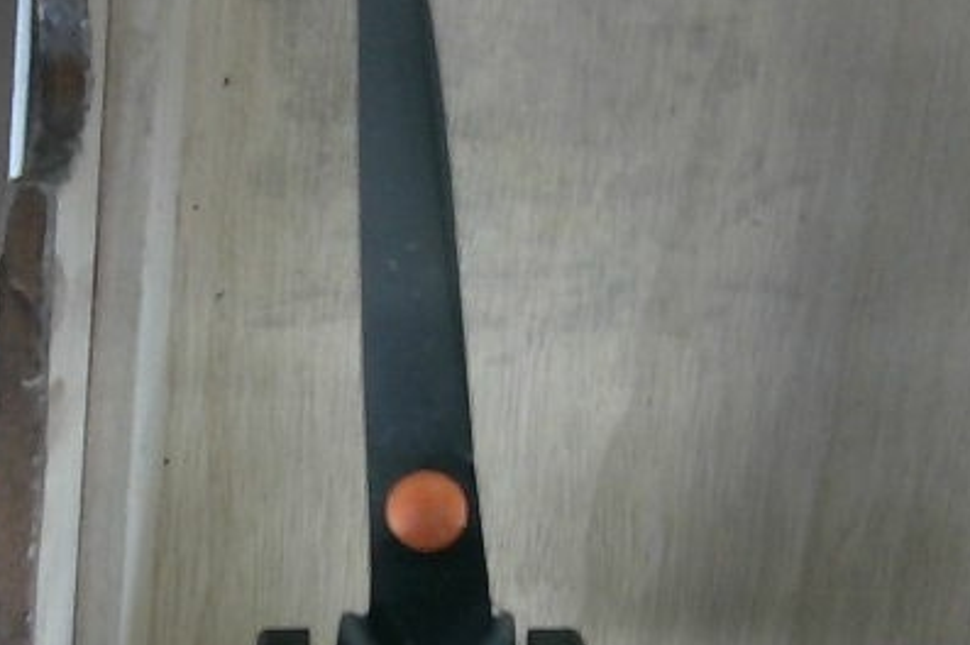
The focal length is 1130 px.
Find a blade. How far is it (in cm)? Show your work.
Pixel: (428, 592)
Edge pixels: (362, 259), (454, 255)
Apparent span = √((454 − 362)² + (259 − 255)²) = 92 px
Real span ≈ 1.2 cm
Distance = focal length × real span / apparent span = 1130 × 1.2 / 92 = 14.7 cm
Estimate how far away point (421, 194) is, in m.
0.146
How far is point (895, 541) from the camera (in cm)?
25.4
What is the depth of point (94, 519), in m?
0.211
